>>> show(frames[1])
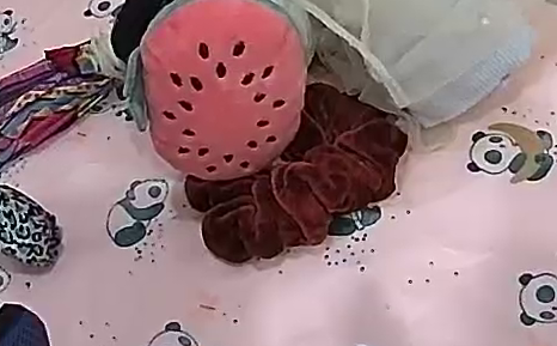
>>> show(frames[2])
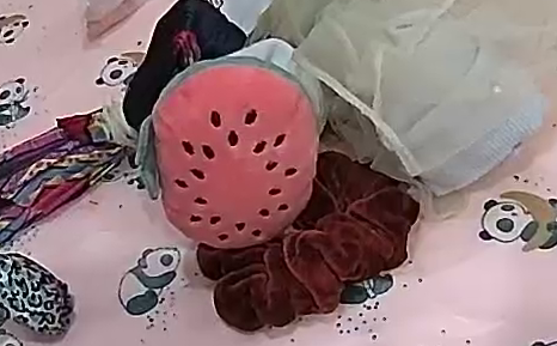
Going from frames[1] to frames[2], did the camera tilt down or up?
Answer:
up
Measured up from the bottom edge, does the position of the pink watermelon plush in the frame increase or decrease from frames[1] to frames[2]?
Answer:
decrease
